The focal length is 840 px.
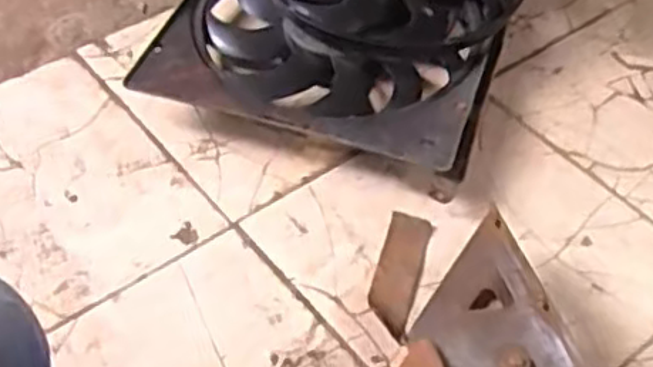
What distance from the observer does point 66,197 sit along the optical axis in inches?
38.30

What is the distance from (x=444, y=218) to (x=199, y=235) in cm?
28.5

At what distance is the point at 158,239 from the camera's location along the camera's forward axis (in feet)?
3.107

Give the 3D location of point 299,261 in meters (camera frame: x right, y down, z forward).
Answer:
(-0.030, 0.086, 0.945)

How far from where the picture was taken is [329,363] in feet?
2.843

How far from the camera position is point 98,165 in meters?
1.006

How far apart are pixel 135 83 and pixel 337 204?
284mm

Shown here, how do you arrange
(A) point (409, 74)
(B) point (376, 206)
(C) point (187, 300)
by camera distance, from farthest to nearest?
(A) point (409, 74), (B) point (376, 206), (C) point (187, 300)

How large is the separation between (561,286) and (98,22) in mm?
709

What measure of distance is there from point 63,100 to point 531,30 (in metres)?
0.661

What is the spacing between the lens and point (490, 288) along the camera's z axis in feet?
2.940

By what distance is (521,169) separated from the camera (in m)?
1.049

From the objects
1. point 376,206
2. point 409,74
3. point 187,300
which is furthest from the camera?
point 409,74

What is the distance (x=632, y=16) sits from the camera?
4.080 ft

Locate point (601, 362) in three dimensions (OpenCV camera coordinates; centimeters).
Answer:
(28.6, 18.5, 88.2)

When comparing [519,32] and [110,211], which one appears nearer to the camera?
[110,211]

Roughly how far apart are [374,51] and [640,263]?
41.8cm

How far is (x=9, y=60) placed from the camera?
43.49 inches

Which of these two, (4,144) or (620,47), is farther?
(620,47)

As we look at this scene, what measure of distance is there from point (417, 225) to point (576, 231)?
18.9 cm

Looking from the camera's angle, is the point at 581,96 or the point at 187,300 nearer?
the point at 187,300

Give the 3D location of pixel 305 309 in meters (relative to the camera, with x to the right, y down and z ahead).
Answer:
(-0.023, 0.134, 0.905)

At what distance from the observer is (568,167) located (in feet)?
3.471
